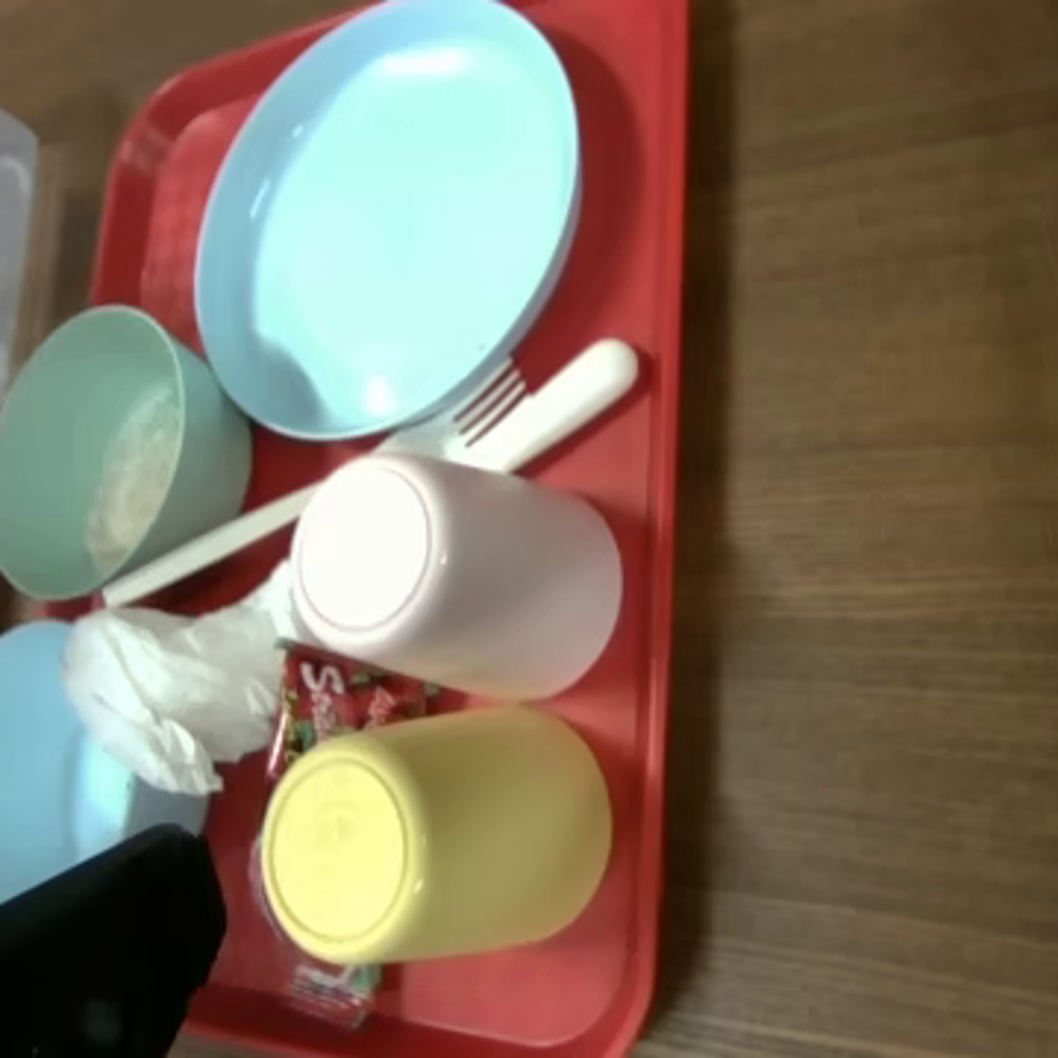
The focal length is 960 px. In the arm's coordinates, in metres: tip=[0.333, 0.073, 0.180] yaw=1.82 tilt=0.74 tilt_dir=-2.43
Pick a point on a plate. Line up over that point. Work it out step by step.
Plate: pixel (389, 216)
Where the gripper would land: (920, 792)
Gap right in the picture: about -0.198 m
Gap up in the picture: about 0.224 m
Picture right, in the arm's axes = (cos(yaw), sin(yaw)) = (cos(1.82), sin(1.82)) = (-0.247, 0.969)
Picture up, in the arm's axes = (-sin(yaw), cos(yaw)) = (-0.969, -0.247)
Move = gap right * picture right + gap up * picture up = -0.198 * (-0.247, 0.969) + 0.224 * (-0.969, -0.247) = (-0.168, -0.247) m
Target = tip + move = (0.333, 0.073) + (-0.168, -0.247) = (0.165, -0.174) m
Distance to move = sqrt((-0.168)^2 + (-0.247)^2) = 0.299 m
Lined up before the move (within 0.02 m)? 0.299 >= 0.02, so no
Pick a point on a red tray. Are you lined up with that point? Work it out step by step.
Red tray: pixel (545, 997)
Where the gripper would land: (920, 792)
Gap right in the picture: about -0.119 m
Gap up in the picture: about -0.065 m
Picture right, in the arm's axes = (cos(yaw), sin(yaw)) = (cos(1.82), sin(1.82)) = (-0.247, 0.969)
Picture up, in the arm's axes = (-sin(yaw), cos(yaw)) = (-0.969, -0.247)
Move = gap right * picture right + gap up * picture up = -0.119 * (-0.247, 0.969) + (-0.065) * (-0.969, -0.247) = (0.092, -0.099) m
Target = tip + move = (0.333, 0.073) + (0.092, -0.099) = (0.425, -0.026) m
Distance to move = sqrt(0.092^2 + (-0.099)^2) = 0.135 m
Lined up (within 0.02 m)? 0.135 >= 0.02, so no
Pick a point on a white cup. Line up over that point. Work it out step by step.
White cup: pixel (454, 559)
Where the gripper would land: (920, 792)
Gap right in the picture: about -0.103 m
Gap up in the picture: about 0.059 m
Picture right, in the arm's axes = (cos(yaw), sin(yaw)) = (cos(1.82), sin(1.82)) = (-0.247, 0.969)
Picture up, in the arm's axes = (-sin(yaw), cos(yaw)) = (-0.969, -0.247)
Move = gap right * picture right + gap up * picture up = -0.103 * (-0.247, 0.969) + 0.059 * (-0.969, -0.247) = (-0.032, -0.114) m
Target = tip + move = (0.333, 0.073) + (-0.032, -0.114) = (0.301, -0.041) m
Distance to move = sqrt((-0.032)^2 + (-0.114)^2) = 0.118 m
Lined up before the move (within 0.02 m)? 0.118 >= 0.02, so no
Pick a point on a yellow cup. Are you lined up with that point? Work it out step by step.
Yellow cup: pixel (436, 827)
Where the gripper would land: (920, 792)
Gap right in the picture: about -0.106 m
Gap up in the picture: about -0.007 m
Picture right, in the arm's axes = (cos(yaw), sin(yaw)) = (cos(1.82), sin(1.82)) = (-0.247, 0.969)
Picture up, in the arm's axes = (-sin(yaw), cos(yaw)) = (-0.969, -0.247)
Move = gap right * picture right + gap up * picture up = -0.106 * (-0.247, 0.969) + (-0.007) * (-0.969, -0.247) = (0.033, -0.101) m
Target = tip + move = (0.333, 0.073) + (0.033, -0.101) = (0.366, -0.028) m
Distance to move = sqrt(0.033^2 + (-0.101)^2) = 0.106 m
Lined up (within 0.02 m)? 0.106 >= 0.02, so no
